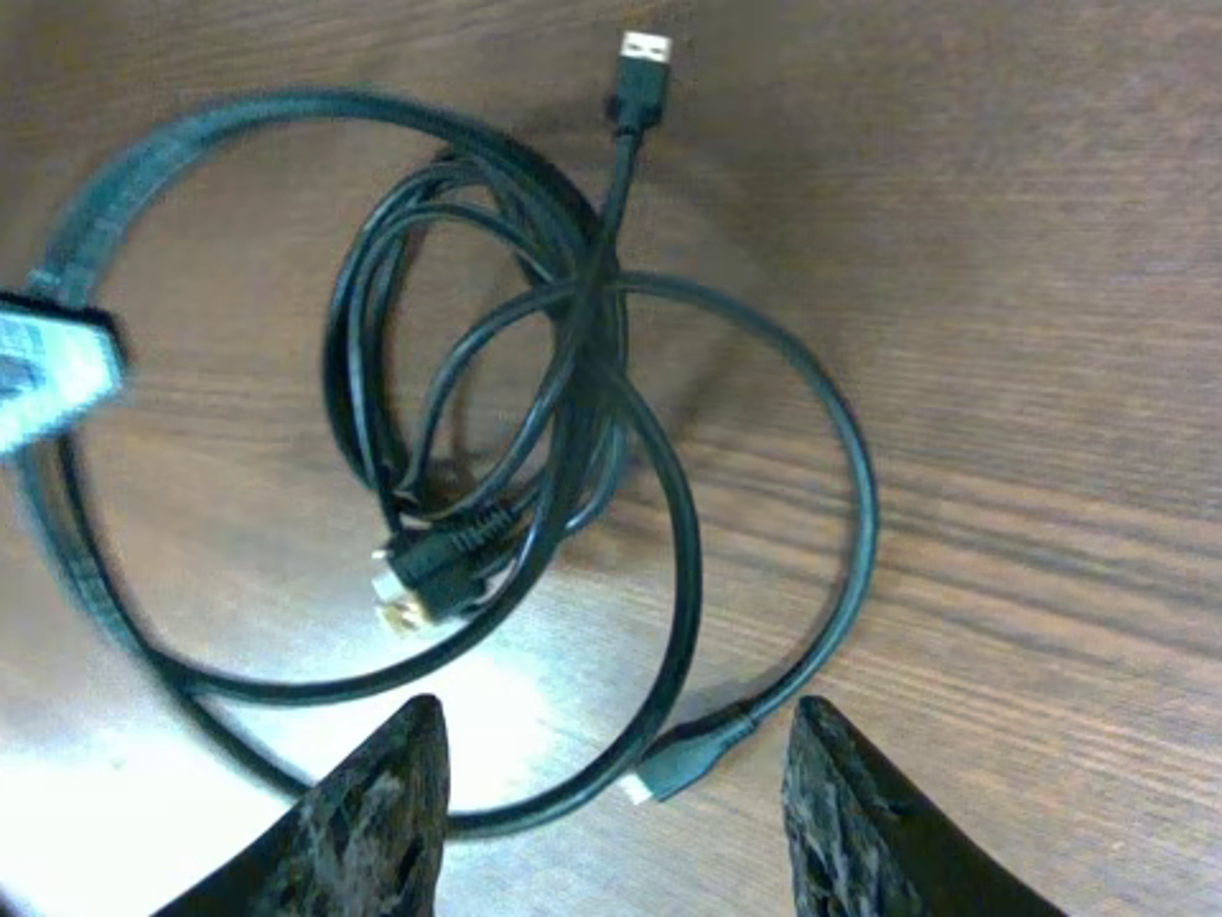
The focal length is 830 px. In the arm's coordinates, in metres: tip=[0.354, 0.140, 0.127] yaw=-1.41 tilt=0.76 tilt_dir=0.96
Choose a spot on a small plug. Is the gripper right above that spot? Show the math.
Small plug: pixel (698, 739)
Going straight down, the gripper lands at: (919, 629)
Gap right in the picture ≈ -0.059 m
Gap up in the picture ≈ -0.035 m
Picture right, in the arm's axes = (cos(yaw), sin(yaw)) = (cos(-1.41), sin(-1.41)) = (0.160, -0.987)
Picture up, in the arm's axes = (-sin(yaw), cos(yaw)) = (0.987, 0.160)
Move = gap right × picture right + gap up × picture up = -0.059 × (0.160, -0.987) + (-0.035) × (0.987, 0.160) = (-0.044, 0.053) m
Goal = tip + move = (0.354, 0.140) + (-0.044, 0.053) = (0.310, 0.193) m
Distance to move = √((-0.044)² + 0.053²) = 0.069 m
Lined up (within 0.02 m)? 0.069 ≥ 0.02, so no
